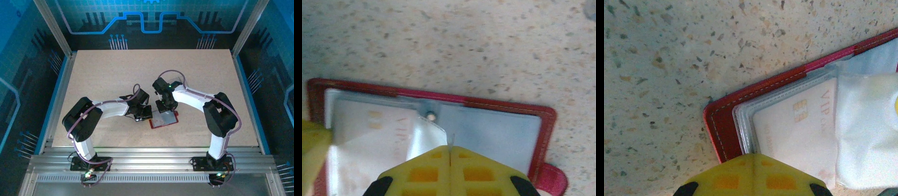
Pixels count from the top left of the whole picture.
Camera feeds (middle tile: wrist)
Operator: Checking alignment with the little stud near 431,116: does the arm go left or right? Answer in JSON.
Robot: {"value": "left"}
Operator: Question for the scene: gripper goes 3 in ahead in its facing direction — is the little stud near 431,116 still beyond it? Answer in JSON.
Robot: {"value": false}
